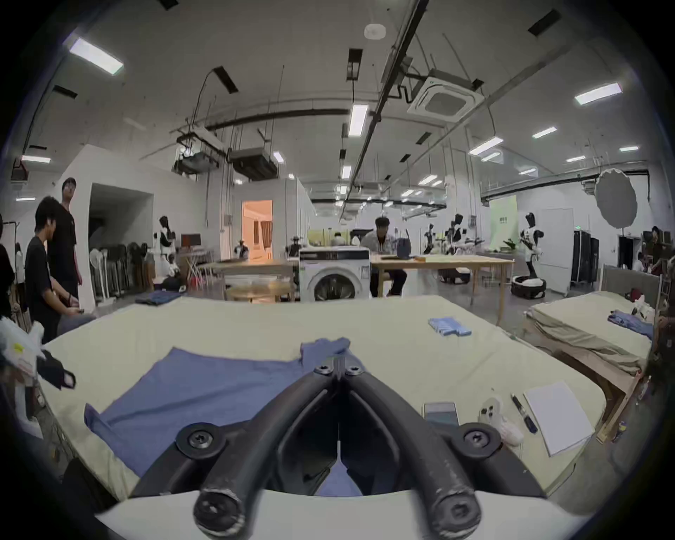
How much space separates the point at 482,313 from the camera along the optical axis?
2187 mm

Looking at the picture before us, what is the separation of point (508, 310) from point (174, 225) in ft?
24.589

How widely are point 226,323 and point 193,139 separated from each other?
6.047 metres

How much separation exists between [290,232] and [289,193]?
4.391ft

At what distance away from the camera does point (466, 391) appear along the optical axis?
1.217ft

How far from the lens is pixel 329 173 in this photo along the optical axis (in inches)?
350.85

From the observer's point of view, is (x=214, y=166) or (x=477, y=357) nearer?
(x=477, y=357)

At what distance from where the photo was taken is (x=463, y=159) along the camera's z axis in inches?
215.15

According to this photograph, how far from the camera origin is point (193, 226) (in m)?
5.093

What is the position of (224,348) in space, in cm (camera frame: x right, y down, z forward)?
(-39.1, 27.1, 58.7)

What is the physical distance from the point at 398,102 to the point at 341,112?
2.752 metres

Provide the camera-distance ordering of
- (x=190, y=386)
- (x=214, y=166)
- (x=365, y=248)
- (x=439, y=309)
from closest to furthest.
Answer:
(x=190, y=386), (x=439, y=309), (x=365, y=248), (x=214, y=166)

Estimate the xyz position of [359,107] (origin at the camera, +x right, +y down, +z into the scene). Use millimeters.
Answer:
(401, -3019, 2888)

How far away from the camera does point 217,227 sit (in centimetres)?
554.5

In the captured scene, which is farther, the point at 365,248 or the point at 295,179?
the point at 295,179

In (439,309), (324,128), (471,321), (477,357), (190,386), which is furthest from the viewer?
(324,128)

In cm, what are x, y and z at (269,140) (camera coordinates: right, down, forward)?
(-279.5, -532.0, 676.3)

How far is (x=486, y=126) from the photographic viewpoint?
4.649 m

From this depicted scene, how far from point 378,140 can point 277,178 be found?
14.866 feet

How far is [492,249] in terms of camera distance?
4.089m

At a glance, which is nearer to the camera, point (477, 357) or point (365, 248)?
point (477, 357)

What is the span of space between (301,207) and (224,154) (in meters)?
3.429

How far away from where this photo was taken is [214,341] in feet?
2.041
